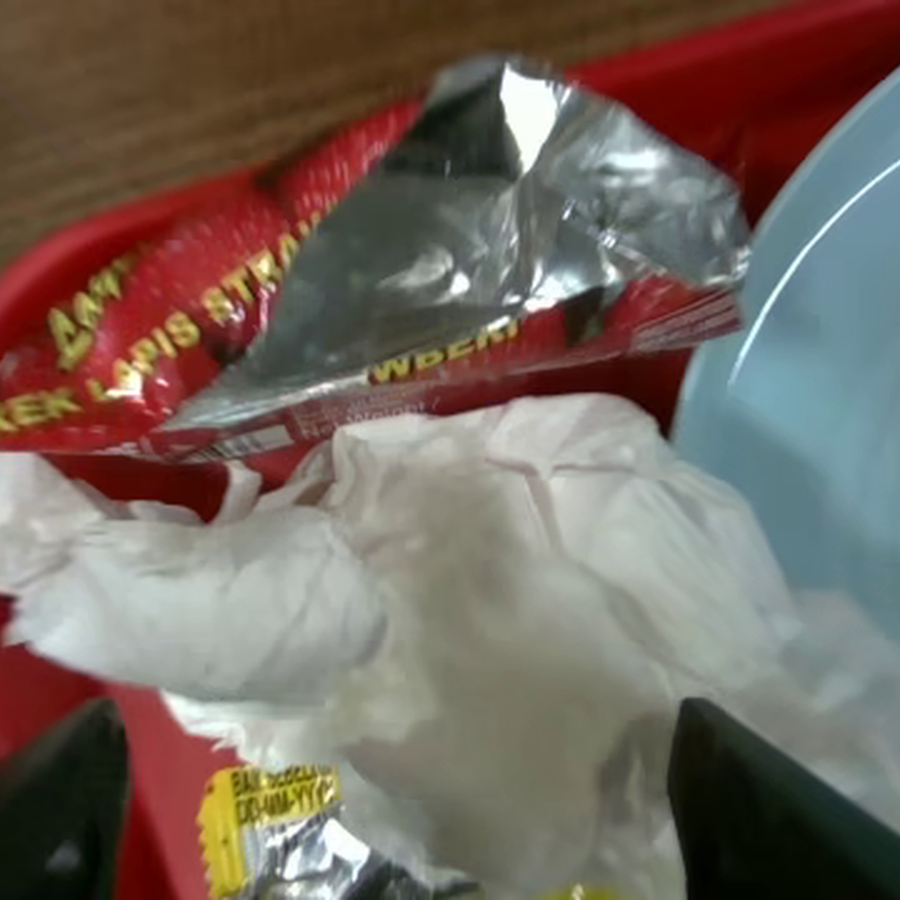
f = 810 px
**Question:** Give me the position of the white tissue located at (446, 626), taking the gripper's closed fingertip point as the reference, in m along the camera axes (x right, y up, z backward).
**Answer:** [0.006, 0.012, -0.004]

**Question:** With axes x right, y up, z backward, give the vector in m that goes from the camera to the red strawberry-cake wrapper.
**Answer:** [0.010, 0.023, -0.087]

